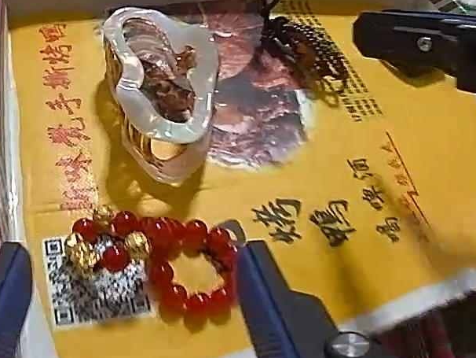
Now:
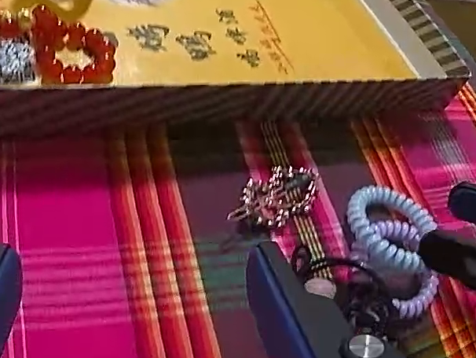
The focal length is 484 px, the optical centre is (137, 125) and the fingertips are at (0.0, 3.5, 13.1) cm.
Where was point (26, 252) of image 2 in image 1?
out of view
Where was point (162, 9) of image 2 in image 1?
[289, 169]
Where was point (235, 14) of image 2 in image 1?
[368, 162]
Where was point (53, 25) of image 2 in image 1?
[167, 235]
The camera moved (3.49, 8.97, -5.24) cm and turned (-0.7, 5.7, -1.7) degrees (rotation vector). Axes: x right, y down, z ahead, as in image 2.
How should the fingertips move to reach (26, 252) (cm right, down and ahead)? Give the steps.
Same point in image 1: out of view, so can't triangulate
Estimated depth ≈ 17.6 cm
Right of the camera ≈ -4.2 cm
Down from the camera ≈ 4.8 cm
From the fingertips = (right, down, depth) - fingertips = (-4.2, 4.8, 17.6) - (0.0, 3.5, 13.1) = (-4.2, 1.3, 4.5) cm
If I closed now, would that point be between the fingertips? no
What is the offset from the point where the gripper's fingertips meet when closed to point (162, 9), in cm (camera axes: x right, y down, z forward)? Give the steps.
Same point in image 1: (289, 169)
Lens distortion: small
Without the rotation = (289, 169) rotated by (0.7, -5.7, 1.7) degrees = (236, 166)
Disparity in y = 166 - 9 = 157 px
Pixels from centre = 166 - 125 = 41 px
Depth = (focal length × move down - pixels from centre × move ahead) / disparity = (484 × 8.97 - 41 × (-5.24)) / 157 = (4341.48 - (-214.84)) / 157 = 4556.32 / 157 = 29.0 cm
Right of the camera ≈ 1.6 cm
Down from the camera ≈ -7.1 cm
From the fingertips = (right, down, depth) - fingertips = (1.6, -7.1, 29.0) - (0.0, 3.5, 13.1) = (1.6, -10.6, 15.9) cm
If I closed now, would that point be between the fingertips? no
